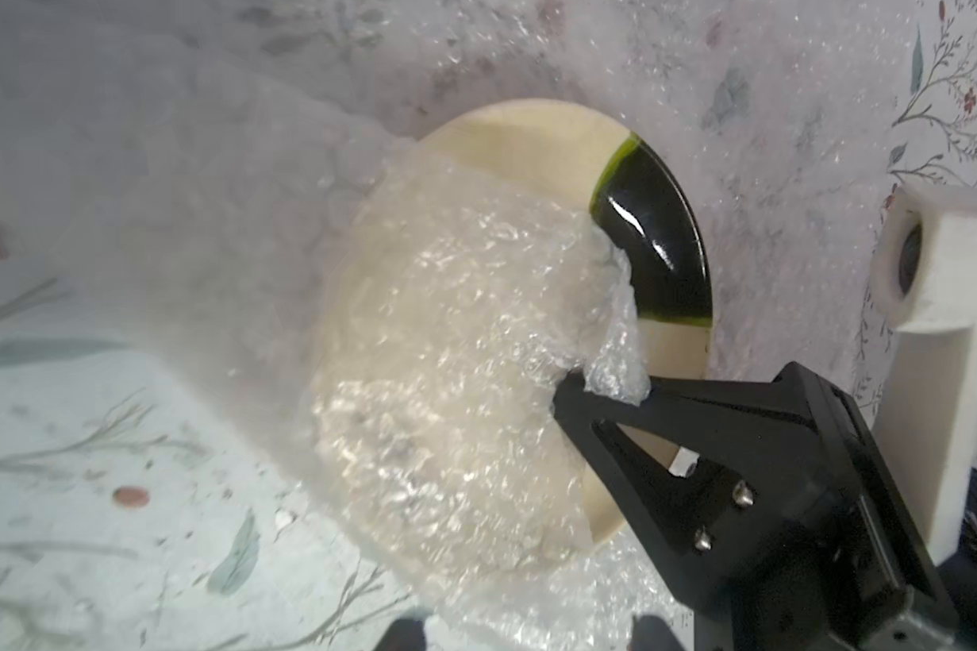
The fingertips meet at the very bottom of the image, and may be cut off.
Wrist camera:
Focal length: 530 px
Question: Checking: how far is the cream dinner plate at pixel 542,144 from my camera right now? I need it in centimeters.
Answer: approx. 17.7 centimetres

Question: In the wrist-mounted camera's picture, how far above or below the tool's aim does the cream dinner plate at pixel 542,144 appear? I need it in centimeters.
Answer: 6.3 centimetres up

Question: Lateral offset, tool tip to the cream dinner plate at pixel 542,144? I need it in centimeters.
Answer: 0.3 centimetres to the left

